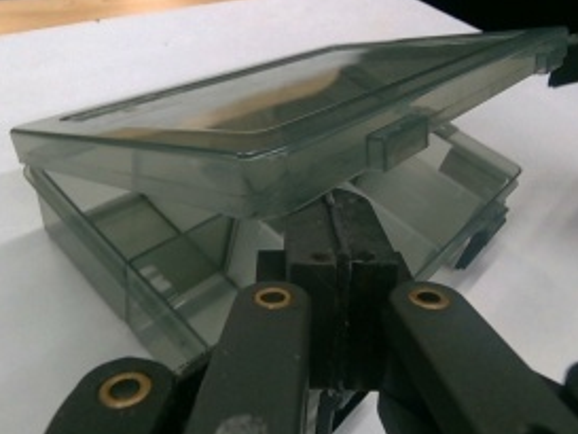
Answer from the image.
How far from the camera would you say the spot at (130,9) is? Use inches. Round it.
Answer: 17 inches.
Find the distance between the spot at (217,13) and the camera. Use inches. Round it.
Answer: 16 inches.
Could you estimate how far the spot at (13,94) is from the camera? Use inches. Round it.
Answer: 10 inches.
Which one is less deep in the scene, the spot at (509,305) or the spot at (276,32)?
Answer: The spot at (509,305).
The spot at (1,257) is it farther from camera than the spot at (570,316)? Return a boolean.
Answer: False
How far is the spot at (13,94) away from the spot at (276,32)? Use inches. Round it.
Answer: 9 inches.
Q: distance between the spot at (509,305) and the spot at (130,9)? Use inches. Round it.
Answer: 16 inches.
